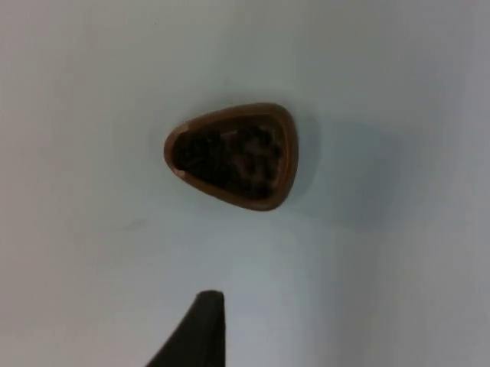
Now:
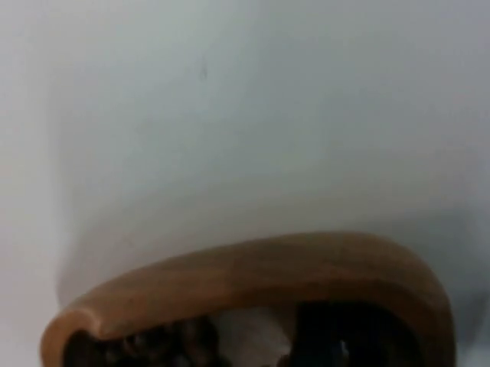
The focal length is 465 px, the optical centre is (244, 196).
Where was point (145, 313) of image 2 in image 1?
[196, 134]
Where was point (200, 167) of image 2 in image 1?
[221, 106]
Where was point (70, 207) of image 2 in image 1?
[175, 109]
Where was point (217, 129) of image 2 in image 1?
[230, 95]
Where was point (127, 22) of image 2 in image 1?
[212, 57]
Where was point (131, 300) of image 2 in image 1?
[192, 130]
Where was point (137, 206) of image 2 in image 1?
[197, 114]
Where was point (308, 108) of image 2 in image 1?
[259, 95]
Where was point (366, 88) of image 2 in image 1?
[277, 93]
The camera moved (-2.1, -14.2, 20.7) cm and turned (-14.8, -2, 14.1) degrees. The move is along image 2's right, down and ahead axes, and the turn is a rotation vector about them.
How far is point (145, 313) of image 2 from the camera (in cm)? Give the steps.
Same point in image 1: (196, 134)
Lens distortion: small
Without the rotation = (196, 134) rotated by (14.8, 2, -14.1) degrees = (180, 19)
Parallax in y = 19 - 313 = -294 px
Pixels from centre = 19 - 196 = -177 px
Depth = (focal length × move down - pixels from centre × move ahead) / parallax = (465 × (-14.2) - (-177) × 20.7) / (-294) = (-6603 - (-3663.9)) / (-294) = -2939.1 / (-294) = 10.0 cm
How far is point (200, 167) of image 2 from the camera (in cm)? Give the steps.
Same point in image 1: (221, 106)
Lens distortion: small
Without the rotation = (221, 106) rotated by (14.8, 2, -14.1) degrees = (197, -19)
Parallax in y = -19 - 167 = -186 px
Pixels from centre = -19 - 196 = -215 px
Depth = (focal length × move down - pixels from centre × move ahead) / parallax = (465 × (-14.2) - (-215) × 20.7) / (-186) = (-6603 - (-4450.5)) / (-186) = -2152.5 / (-186) = 11.6 cm
